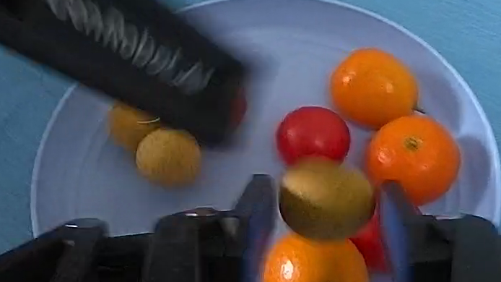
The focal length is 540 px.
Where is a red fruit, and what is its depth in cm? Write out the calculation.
Location: (314, 134)
Edges: (276, 138), (349, 131)
Size in the image = sqrt((349 - 276)^2 + (138 - 131)^2) = 73 px
Real size: about 3.0 cm
Distance from the camera = focal length * real size / size in the image = 540 * 3.0 / 73 = 22.2 cm
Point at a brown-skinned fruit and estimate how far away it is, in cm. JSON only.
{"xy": [327, 201], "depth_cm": 12.5}
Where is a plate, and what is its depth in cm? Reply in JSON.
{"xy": [450, 71], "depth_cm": 24.0}
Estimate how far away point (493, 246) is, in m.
0.083
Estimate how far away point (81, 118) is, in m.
0.227
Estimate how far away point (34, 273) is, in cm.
7.3
